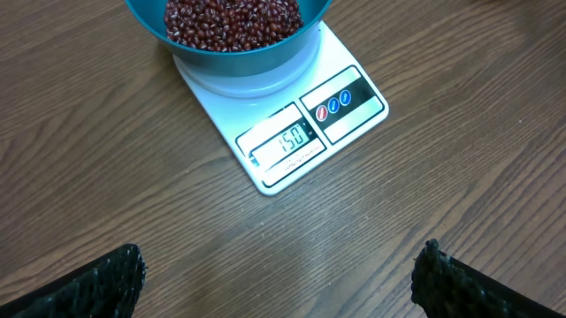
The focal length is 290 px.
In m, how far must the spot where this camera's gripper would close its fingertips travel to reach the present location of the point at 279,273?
0.174

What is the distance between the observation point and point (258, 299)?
25.0cm

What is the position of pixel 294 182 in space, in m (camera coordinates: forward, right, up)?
(0.276, 0.010, -0.022)

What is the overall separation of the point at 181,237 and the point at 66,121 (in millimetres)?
169

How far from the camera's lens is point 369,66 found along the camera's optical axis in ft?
1.017

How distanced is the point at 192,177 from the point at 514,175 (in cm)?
31.7

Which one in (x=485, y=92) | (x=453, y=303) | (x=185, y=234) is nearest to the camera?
(x=453, y=303)

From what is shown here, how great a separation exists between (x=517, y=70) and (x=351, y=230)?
260 mm

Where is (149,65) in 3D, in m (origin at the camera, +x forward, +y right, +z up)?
(0.305, -0.144, 0.100)

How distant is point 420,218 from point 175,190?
233 millimetres

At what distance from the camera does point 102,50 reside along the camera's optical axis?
308 millimetres

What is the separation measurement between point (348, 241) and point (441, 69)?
21.3 centimetres

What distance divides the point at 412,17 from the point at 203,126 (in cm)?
26.6

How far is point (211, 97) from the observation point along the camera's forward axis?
0.271m

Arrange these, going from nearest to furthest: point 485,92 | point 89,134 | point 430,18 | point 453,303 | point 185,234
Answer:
point 453,303
point 185,234
point 89,134
point 485,92
point 430,18

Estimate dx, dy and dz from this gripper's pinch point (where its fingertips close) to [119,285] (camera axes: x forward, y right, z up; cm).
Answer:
(-1.2, -4.7, -0.3)

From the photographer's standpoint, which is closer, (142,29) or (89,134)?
(89,134)

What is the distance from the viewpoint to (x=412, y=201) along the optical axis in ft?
0.899

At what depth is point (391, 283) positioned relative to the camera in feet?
0.838

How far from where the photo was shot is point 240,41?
24.8 cm

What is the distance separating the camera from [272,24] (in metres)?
0.257

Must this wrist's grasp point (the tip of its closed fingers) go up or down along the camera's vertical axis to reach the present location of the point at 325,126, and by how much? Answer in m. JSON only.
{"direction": "up", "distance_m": 0.065}

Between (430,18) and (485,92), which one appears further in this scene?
(430,18)

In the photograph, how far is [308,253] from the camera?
10.24 inches

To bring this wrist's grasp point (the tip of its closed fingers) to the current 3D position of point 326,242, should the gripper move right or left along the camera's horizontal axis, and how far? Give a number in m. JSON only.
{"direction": "right", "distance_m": 0.040}

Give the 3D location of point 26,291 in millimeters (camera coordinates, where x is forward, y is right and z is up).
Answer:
(246, -223, -115)

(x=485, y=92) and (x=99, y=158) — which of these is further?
(x=485, y=92)
